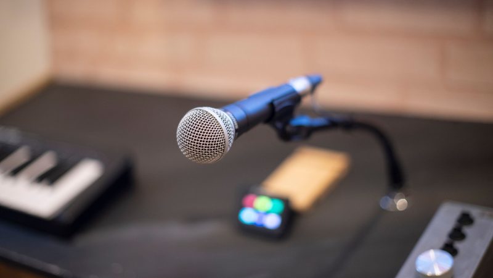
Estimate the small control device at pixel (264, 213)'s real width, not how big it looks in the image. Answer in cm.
Around 6.0 cm across.
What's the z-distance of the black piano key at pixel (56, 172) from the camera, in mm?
The black piano key at pixel (56, 172) sits about 1214 mm away.
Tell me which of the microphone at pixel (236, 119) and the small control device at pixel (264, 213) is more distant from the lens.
The small control device, by depth.
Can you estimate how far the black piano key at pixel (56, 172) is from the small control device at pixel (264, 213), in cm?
I'd say 27.4 cm.
